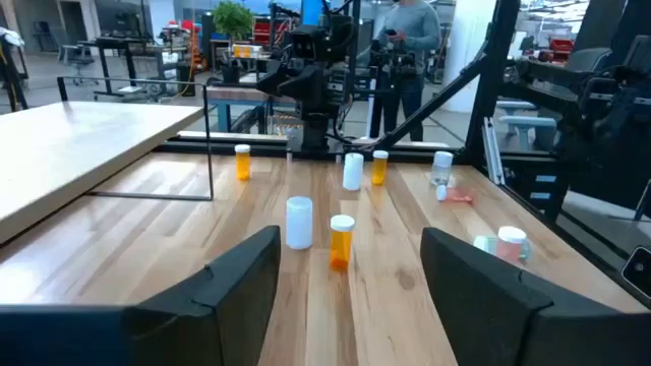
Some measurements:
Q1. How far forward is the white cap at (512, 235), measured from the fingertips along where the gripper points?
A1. 22 centimetres

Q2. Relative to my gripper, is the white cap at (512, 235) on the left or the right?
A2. right

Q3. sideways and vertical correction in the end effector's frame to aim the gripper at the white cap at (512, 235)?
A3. right 19 centimetres, down 12 centimetres

